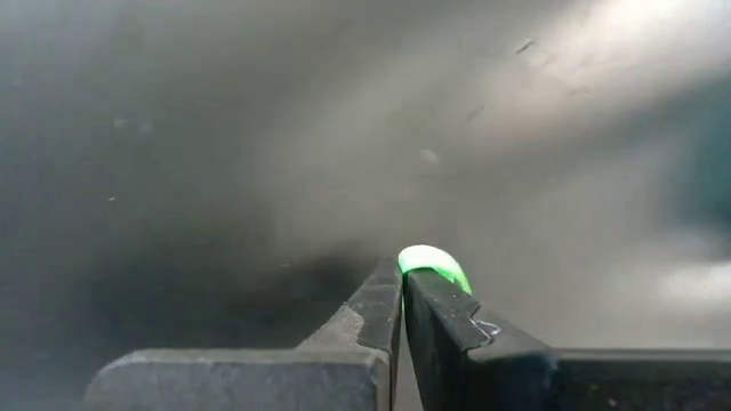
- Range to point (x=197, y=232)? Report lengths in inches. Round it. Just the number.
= 4
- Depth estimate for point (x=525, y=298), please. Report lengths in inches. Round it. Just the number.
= 6
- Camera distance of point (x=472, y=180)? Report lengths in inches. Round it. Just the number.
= 6
